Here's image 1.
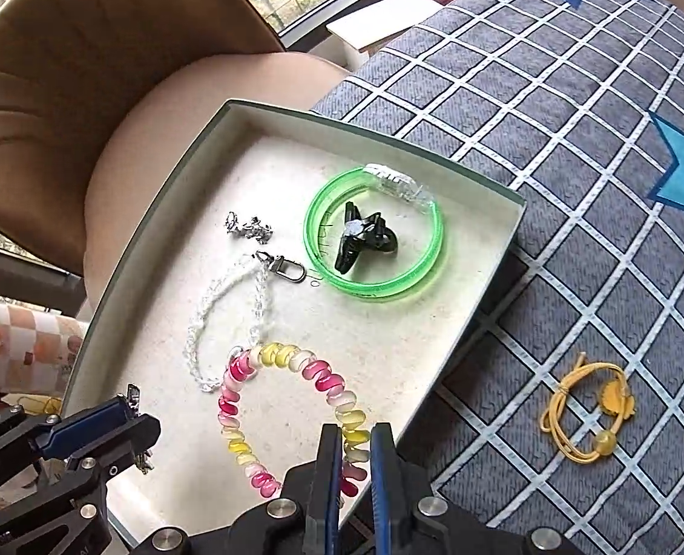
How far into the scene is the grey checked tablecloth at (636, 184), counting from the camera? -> The depth of the grey checked tablecloth at (636, 184) is 18.0 centimeters.
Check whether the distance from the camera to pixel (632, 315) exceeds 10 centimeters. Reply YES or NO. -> YES.
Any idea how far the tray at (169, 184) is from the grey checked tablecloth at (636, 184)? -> The actual distance between the tray at (169, 184) and the grey checked tablecloth at (636, 184) is close to 30.7 centimeters.
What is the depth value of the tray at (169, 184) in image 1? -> The distance between the lens and the tray at (169, 184) in image 1 is 23.3 centimeters.
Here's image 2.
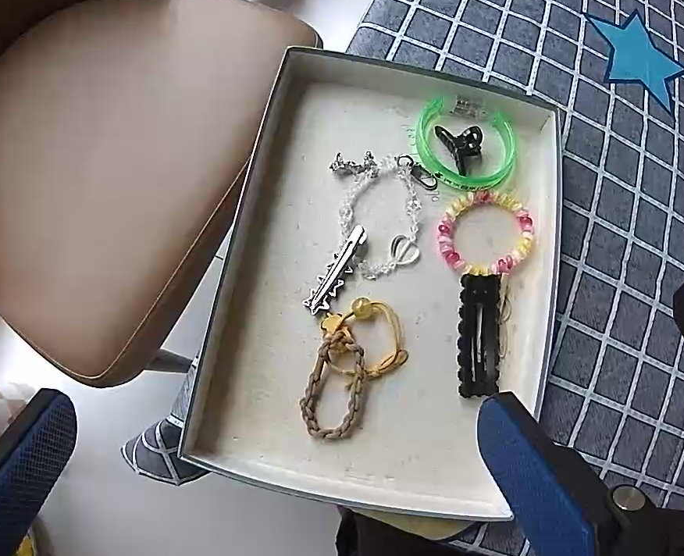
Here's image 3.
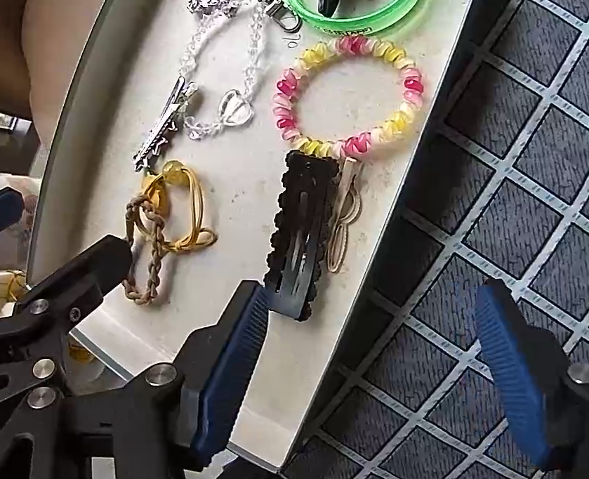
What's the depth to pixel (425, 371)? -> Judging by eye, pixel (425, 371) is 20.3 centimeters from the camera.
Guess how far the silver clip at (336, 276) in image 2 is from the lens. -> Seen from the camera, the silver clip at (336, 276) in image 2 lies at a depth of 31.2 centimeters.
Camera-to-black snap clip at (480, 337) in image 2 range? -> The camera sees the black snap clip at (480, 337) in image 2 at a depth of 31.0 centimeters.
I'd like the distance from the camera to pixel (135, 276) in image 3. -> The z-distance from the camera to pixel (135, 276) in image 3 is 26.1 centimeters.
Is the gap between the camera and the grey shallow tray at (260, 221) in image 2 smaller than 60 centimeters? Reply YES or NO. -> YES.
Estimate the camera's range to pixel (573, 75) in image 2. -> Pixel (573, 75) in image 2 has a depth from the camera of 36.9 centimeters.
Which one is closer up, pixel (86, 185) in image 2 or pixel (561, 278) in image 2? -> Weighing pixel (86, 185) in image 2 against pixel (561, 278) in image 2 for camera distance, the nearer is pixel (561, 278) in image 2.
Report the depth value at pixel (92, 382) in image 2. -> Pixel (92, 382) in image 2 appears at a camera distance of 42.2 centimeters.
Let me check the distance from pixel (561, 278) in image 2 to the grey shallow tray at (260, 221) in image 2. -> Going straight from pixel (561, 278) in image 2 to the grey shallow tray at (260, 221) in image 2 covers 22.2 centimeters.
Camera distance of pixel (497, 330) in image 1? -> The distance between the lens and pixel (497, 330) in image 1 is 18.1 centimeters.
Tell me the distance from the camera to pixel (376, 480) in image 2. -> From where the picture was taken, pixel (376, 480) in image 2 is about 29.3 centimeters away.
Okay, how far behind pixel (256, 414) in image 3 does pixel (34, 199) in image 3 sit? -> Subtracting the depth of pixel (256, 414) in image 3 from that of pixel (34, 199) in image 3 gives 48.9 centimeters.
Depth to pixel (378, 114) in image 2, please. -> In camera coordinates, pixel (378, 114) in image 2 has a depth of 34.7 centimeters.
